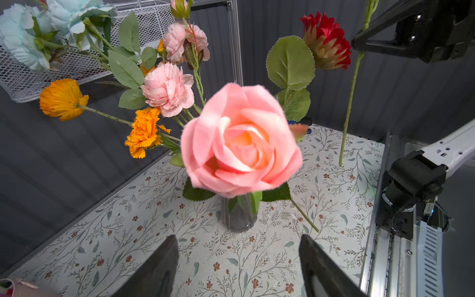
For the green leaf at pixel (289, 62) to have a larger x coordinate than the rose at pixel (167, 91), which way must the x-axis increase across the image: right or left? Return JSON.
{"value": "right"}
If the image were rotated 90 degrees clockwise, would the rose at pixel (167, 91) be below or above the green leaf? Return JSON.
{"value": "above"}
